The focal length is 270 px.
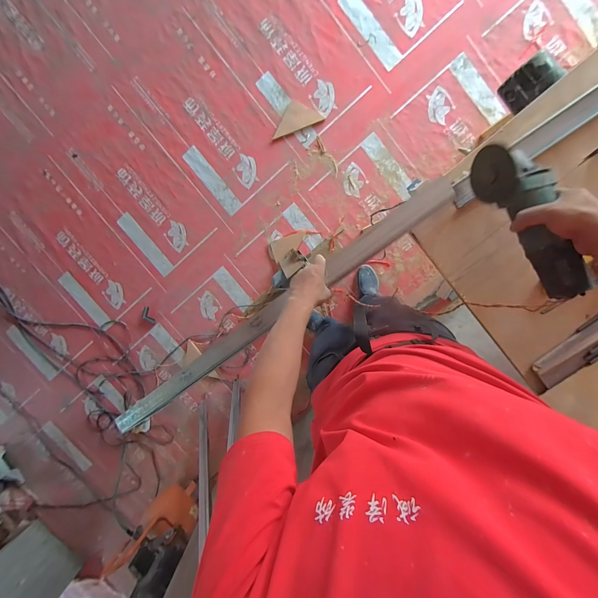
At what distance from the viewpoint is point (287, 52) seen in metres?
1.340

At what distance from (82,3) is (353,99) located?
1.346 metres

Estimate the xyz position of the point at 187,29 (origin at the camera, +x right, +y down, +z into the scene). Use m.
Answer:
(-0.539, -1.300, 1.320)

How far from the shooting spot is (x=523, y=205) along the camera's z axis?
46.2 centimetres

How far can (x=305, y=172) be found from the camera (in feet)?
4.695

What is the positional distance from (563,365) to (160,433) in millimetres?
2018

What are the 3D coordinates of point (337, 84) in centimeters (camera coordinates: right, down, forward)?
(19.0, -105.4, 134.9)

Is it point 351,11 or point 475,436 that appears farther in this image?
point 351,11

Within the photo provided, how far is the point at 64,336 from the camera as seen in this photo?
5.791ft

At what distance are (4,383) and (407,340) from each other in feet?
8.153

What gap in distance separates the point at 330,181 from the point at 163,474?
207.8 centimetres

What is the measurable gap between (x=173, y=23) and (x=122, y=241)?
1.094 m

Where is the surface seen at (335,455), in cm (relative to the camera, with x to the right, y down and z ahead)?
(3.8, 16.3, 28.5)

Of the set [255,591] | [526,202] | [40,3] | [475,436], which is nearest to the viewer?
[255,591]

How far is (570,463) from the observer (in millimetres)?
197

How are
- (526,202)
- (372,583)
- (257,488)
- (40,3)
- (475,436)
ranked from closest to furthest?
(372,583) < (475,436) < (257,488) < (526,202) < (40,3)

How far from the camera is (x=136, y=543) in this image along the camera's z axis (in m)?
1.348

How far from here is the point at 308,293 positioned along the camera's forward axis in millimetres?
572

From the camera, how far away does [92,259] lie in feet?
5.299

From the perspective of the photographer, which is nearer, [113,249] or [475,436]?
[475,436]

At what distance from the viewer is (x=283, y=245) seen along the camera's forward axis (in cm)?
150.1

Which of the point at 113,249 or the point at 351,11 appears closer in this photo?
the point at 351,11

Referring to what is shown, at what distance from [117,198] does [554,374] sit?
192.7 centimetres
